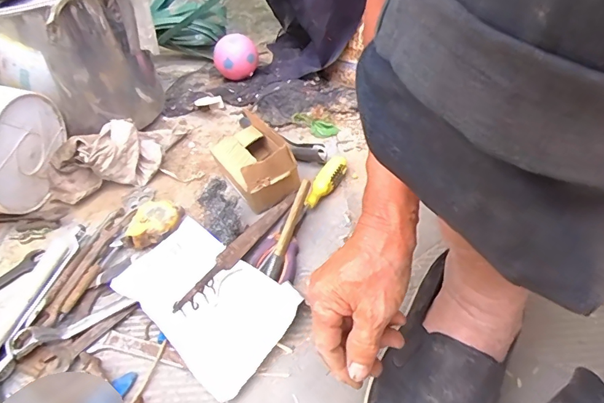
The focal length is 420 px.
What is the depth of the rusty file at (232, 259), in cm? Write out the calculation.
Edge pixels: (173, 308), (292, 199)
Actual span ≈ 20.2 cm
Apparent span = √((292 - 173)² + (308 - 199)²) = 161 px
Distance = focal length × actual span / apparent span = 420 × 20.2 / 161 = 52.7 cm
